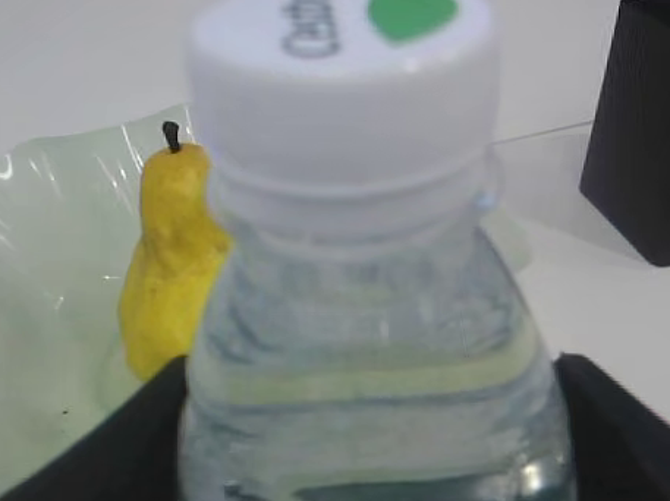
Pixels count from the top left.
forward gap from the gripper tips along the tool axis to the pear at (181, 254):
4.1 in
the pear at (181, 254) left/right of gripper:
left
